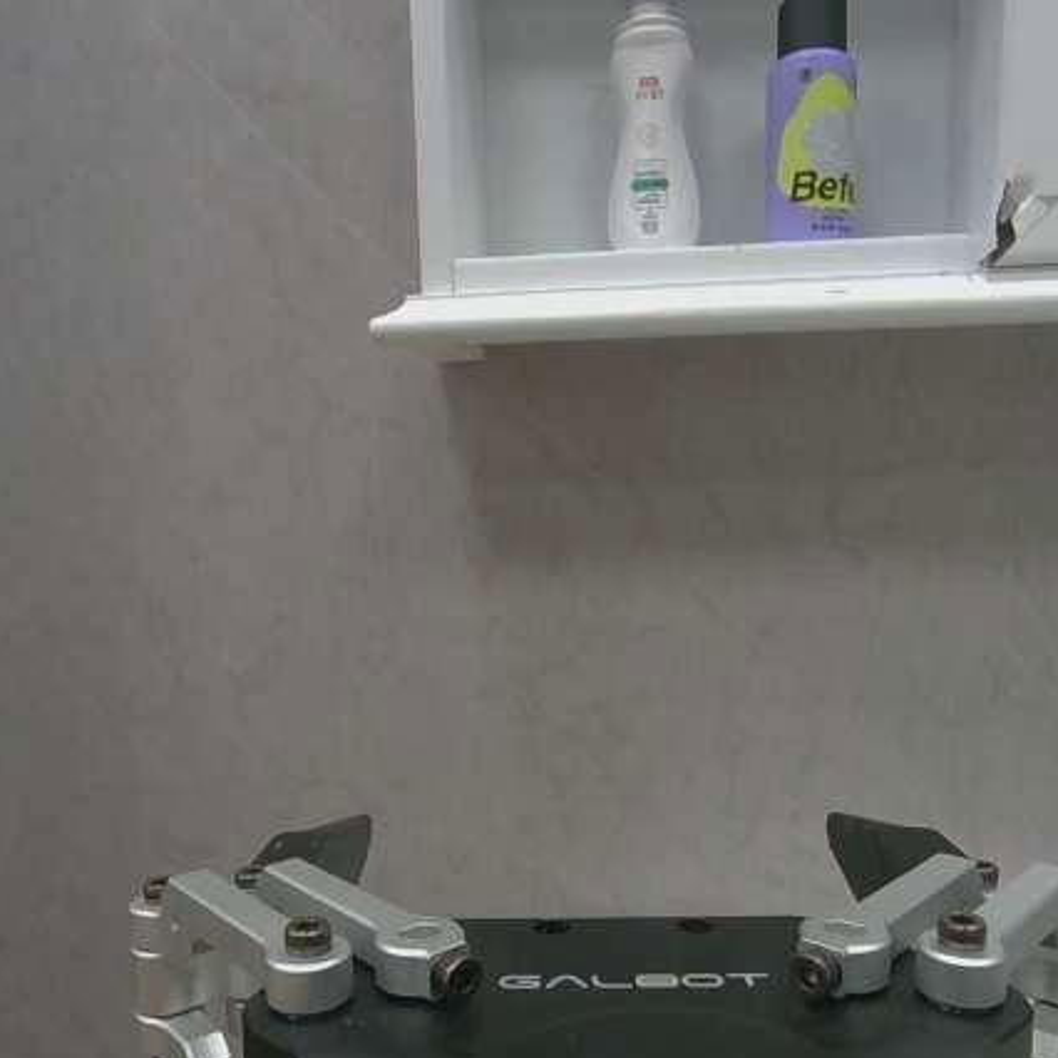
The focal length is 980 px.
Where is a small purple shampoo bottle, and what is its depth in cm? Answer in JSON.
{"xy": [813, 167], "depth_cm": 48.7}
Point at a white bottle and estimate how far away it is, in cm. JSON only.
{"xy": [654, 212], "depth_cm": 51.2}
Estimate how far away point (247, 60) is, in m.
0.593
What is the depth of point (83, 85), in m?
0.610
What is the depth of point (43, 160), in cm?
62.1
